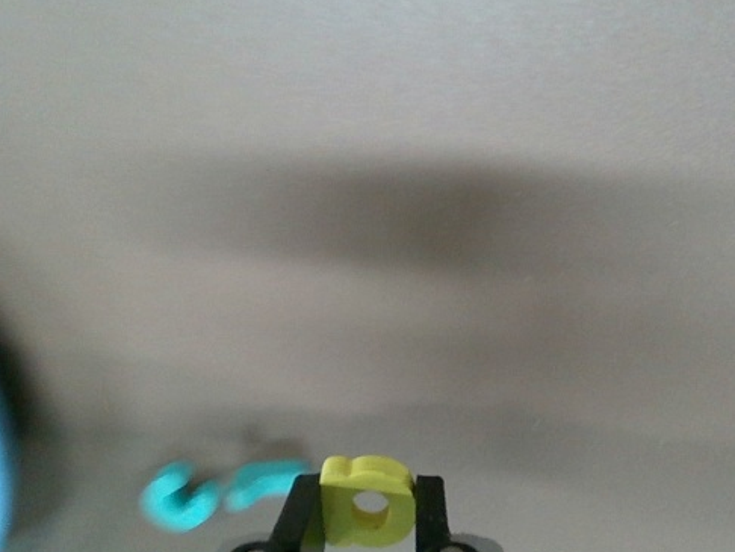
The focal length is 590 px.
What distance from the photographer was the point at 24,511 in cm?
23.9

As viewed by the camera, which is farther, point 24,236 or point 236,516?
point 236,516

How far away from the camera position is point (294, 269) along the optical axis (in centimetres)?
19.7

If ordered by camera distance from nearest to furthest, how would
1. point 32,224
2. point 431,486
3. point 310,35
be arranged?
point 431,486 → point 310,35 → point 32,224

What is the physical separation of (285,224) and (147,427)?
0.096 m

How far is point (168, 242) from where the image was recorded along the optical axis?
198 millimetres

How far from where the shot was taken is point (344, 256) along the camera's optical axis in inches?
7.62

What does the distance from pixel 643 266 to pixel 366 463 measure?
0.108m

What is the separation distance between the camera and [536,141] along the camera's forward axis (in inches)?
6.91

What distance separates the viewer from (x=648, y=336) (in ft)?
0.627

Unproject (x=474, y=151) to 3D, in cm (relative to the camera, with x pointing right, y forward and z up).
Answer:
(3.3, 17.9, 3.8)

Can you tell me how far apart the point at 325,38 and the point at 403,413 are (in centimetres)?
12.7

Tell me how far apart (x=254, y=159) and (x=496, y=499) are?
0.494 feet

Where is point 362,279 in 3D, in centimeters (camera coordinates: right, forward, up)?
(-0.1, 19.5, -0.1)

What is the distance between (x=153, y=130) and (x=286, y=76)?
0.150 feet

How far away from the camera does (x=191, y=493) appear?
8.99 inches

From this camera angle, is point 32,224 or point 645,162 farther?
point 32,224

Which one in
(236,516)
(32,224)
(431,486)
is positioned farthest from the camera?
(236,516)

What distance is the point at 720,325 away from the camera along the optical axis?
0.187 meters

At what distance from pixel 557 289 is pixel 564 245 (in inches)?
0.59

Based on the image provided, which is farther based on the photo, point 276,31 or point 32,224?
point 32,224

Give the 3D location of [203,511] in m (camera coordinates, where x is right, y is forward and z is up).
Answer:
(-0.062, 0.223, -0.089)

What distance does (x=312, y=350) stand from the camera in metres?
0.205
